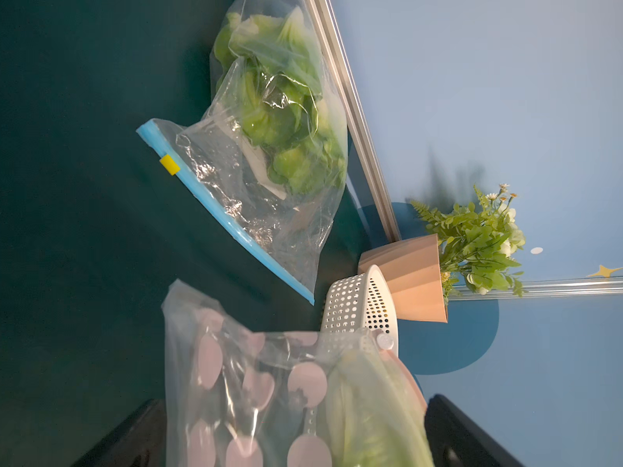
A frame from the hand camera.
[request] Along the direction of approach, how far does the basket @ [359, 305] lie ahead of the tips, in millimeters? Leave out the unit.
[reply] 254
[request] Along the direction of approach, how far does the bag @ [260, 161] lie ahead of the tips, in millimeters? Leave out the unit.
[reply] 216
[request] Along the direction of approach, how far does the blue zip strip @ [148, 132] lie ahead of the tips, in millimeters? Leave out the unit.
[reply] 146
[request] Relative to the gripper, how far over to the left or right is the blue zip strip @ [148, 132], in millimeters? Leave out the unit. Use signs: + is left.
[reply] 107
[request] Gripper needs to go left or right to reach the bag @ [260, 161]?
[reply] left
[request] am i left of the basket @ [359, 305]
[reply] yes
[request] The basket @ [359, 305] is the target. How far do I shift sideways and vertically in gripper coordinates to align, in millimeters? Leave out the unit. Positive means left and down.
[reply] (-95, 153)
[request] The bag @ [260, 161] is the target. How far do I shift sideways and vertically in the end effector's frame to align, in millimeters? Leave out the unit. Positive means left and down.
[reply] (36, -46)
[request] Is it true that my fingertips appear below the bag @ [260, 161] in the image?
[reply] yes
